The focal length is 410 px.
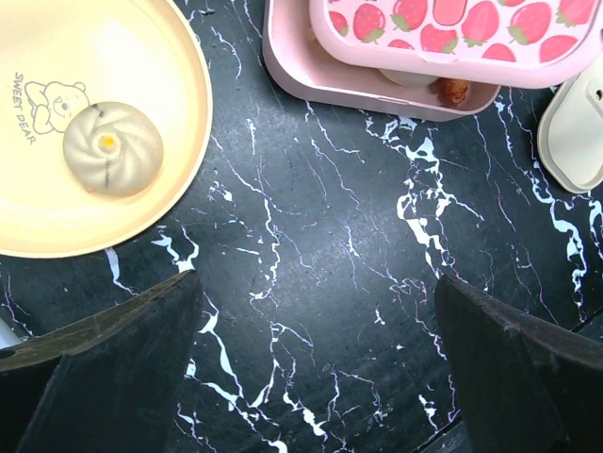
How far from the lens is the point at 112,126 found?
0.255 metres

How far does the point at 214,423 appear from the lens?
0.320 m

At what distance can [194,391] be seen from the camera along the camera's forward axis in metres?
0.314

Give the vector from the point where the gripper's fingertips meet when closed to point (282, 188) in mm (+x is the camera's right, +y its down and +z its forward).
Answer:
(-20, -49, 172)

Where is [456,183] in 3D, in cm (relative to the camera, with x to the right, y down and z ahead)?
(14.0, -3.9, 36.0)

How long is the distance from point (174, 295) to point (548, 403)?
3.92 inches

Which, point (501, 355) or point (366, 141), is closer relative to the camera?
point (501, 355)

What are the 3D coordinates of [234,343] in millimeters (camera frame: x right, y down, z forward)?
(-52, 91, 320)

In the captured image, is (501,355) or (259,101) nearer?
(501,355)

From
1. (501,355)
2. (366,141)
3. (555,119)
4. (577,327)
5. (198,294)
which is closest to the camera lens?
(501,355)

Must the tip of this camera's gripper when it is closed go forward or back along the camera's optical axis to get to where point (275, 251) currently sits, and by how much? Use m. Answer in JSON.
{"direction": "forward", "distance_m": 0.174}

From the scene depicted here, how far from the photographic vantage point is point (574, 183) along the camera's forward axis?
1.245 ft

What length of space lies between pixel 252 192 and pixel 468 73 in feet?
0.569

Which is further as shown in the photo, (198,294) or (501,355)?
(198,294)

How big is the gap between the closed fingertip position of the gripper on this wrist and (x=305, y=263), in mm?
181

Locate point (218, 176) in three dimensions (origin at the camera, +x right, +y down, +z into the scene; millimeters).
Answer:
(-62, -38, 309)

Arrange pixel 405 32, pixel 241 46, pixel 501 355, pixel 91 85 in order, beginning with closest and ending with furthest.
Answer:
pixel 501 355 → pixel 405 32 → pixel 91 85 → pixel 241 46

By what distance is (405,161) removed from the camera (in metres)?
0.346

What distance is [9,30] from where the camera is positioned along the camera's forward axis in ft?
0.874

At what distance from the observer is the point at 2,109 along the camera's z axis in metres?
0.268

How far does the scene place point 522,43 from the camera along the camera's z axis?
24.1 cm

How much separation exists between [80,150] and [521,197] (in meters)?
0.368

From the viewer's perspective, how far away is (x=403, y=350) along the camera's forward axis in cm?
35.8

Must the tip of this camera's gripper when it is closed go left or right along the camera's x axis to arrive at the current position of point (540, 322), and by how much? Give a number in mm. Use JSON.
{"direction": "right", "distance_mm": 51}

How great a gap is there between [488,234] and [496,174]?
0.057m

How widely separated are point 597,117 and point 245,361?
1.343 ft

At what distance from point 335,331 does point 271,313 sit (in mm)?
57
